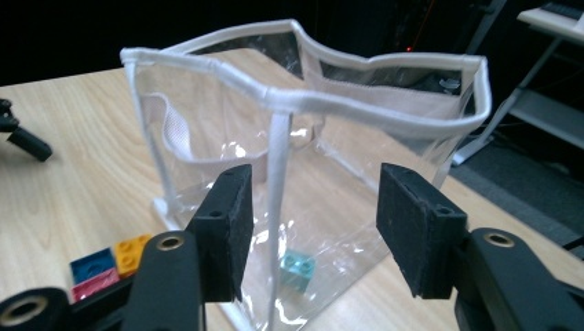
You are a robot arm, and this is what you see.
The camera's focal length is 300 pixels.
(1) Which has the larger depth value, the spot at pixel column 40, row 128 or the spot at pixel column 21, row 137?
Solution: The spot at pixel column 40, row 128
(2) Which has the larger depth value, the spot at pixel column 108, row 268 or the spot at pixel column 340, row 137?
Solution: The spot at pixel column 340, row 137
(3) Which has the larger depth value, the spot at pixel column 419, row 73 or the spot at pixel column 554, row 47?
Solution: The spot at pixel column 554, row 47
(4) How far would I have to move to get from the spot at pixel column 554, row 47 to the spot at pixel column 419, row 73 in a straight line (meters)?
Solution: 1.68 meters
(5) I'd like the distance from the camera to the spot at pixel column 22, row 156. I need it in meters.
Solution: 0.35 meters
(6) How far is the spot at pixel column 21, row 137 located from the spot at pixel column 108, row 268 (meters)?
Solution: 0.19 meters
